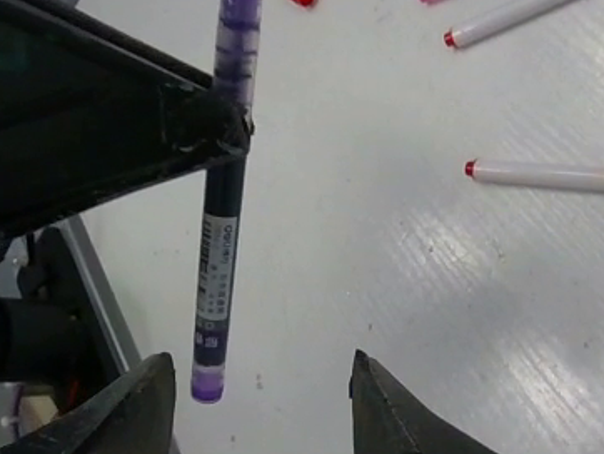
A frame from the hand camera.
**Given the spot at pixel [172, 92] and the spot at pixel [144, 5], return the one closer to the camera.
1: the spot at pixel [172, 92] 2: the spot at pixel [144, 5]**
1

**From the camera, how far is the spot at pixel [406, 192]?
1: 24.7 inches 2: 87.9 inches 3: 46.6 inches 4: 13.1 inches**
4

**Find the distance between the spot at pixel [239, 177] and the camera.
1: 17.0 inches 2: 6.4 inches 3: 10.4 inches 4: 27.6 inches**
2

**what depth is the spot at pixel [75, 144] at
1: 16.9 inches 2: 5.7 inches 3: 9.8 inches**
2

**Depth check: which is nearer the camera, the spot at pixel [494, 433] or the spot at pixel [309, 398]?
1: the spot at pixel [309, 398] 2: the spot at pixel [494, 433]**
2

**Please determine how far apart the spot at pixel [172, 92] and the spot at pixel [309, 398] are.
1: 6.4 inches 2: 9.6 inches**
2

